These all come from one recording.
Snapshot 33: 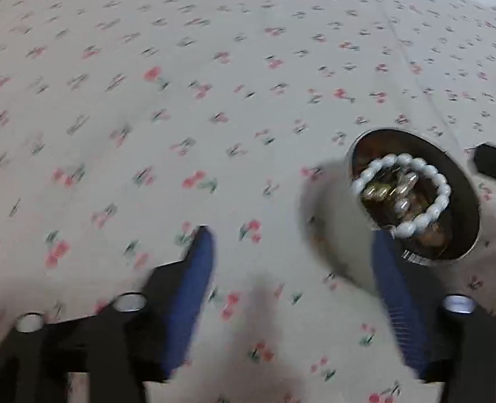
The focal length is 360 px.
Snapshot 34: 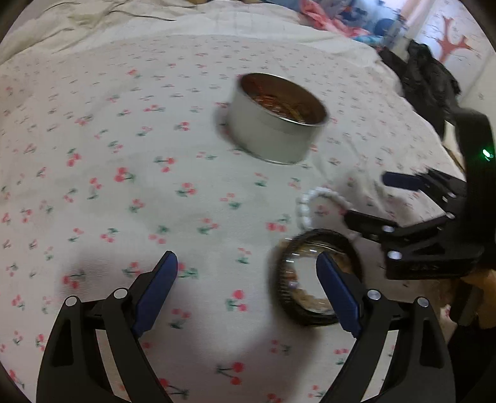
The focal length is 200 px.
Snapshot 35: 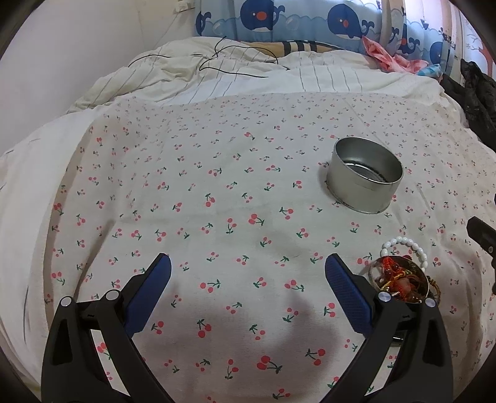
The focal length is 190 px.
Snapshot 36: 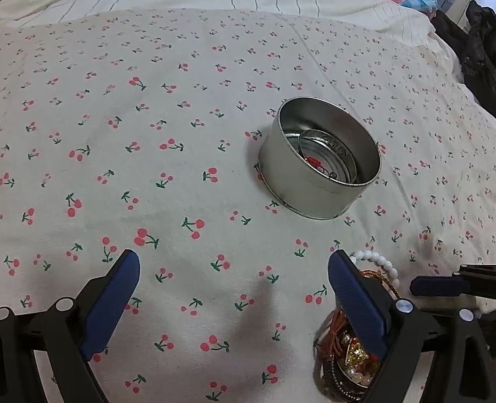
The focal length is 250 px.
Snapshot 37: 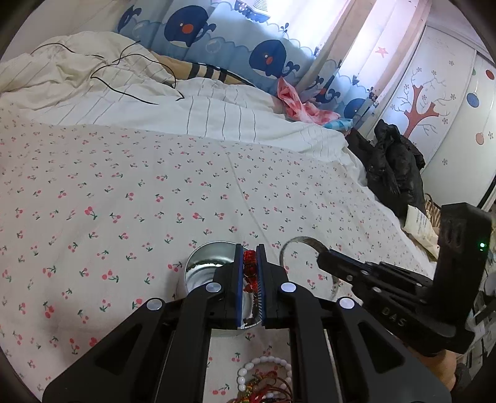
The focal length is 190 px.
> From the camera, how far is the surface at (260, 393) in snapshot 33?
Approx. 15.7 cm
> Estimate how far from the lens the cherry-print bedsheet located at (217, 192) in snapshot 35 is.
Approx. 23.7 cm
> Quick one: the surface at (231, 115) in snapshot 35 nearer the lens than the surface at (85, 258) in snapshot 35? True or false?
False
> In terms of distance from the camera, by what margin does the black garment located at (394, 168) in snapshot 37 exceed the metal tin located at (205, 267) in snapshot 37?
Approx. 49.0 cm
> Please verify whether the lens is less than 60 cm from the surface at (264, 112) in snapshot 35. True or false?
True
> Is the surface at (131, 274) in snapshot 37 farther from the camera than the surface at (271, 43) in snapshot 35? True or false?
False
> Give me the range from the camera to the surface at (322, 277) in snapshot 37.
Approx. 27.0 cm
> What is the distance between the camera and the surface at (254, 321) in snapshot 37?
Approx. 15.1 cm
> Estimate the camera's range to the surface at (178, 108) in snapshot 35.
Approx. 46.4 cm
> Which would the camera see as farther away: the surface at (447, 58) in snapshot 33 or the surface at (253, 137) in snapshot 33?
The surface at (447, 58) in snapshot 33
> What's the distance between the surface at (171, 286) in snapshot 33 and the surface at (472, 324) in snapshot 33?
Approx. 7.3 cm
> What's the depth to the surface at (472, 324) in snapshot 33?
Approx. 6.6 cm
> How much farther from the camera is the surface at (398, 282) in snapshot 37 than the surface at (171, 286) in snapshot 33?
3.6 cm
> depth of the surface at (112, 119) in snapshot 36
Approx. 19.0 cm
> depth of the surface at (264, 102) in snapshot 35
Approx. 41.3 cm
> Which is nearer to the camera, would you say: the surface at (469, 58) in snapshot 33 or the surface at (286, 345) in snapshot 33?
The surface at (286, 345) in snapshot 33
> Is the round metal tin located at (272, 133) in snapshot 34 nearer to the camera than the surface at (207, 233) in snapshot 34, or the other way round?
The surface at (207, 233) in snapshot 34
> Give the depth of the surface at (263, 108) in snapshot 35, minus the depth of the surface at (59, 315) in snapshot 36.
32.5 cm
